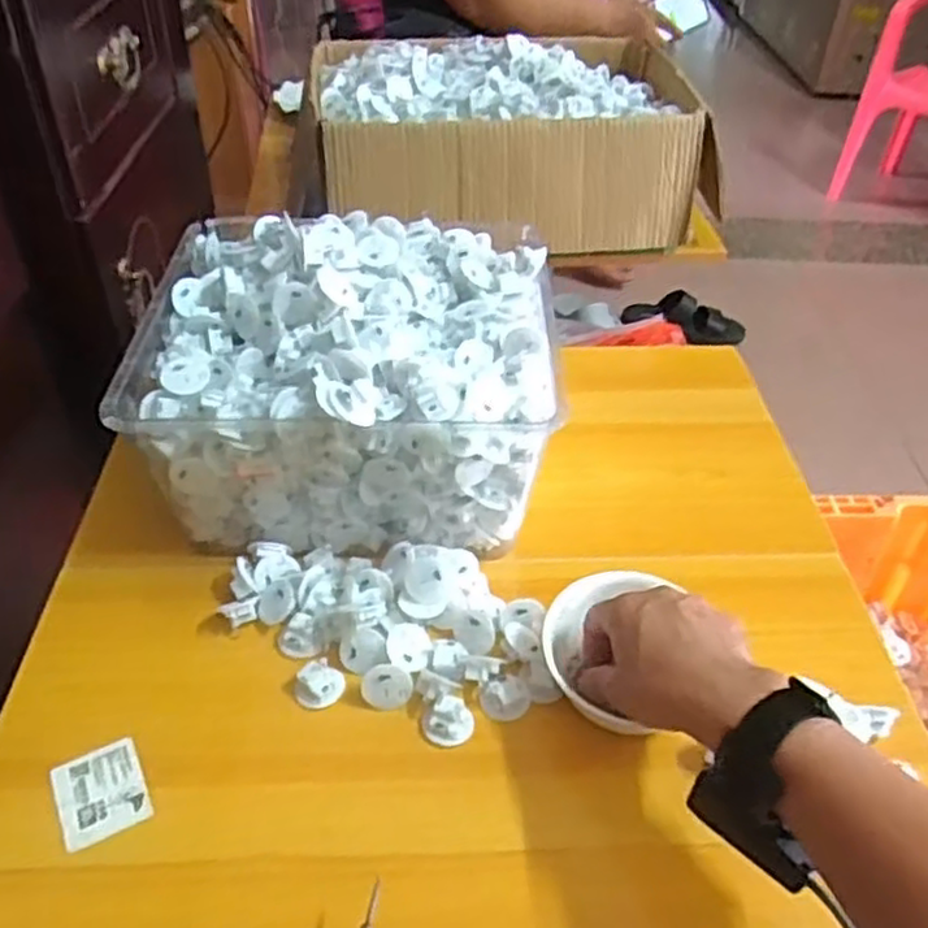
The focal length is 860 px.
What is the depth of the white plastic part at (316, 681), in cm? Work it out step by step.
Endpoints: (293, 685), (346, 684)
True size ~ 3.6 cm
Apparent size = sqrt((346 - 293)**2 + (685 - 684)**2) = 53 px
Depth = focal length * true size / apparent size = 860 * 3.6 / 53 = 58.4 cm
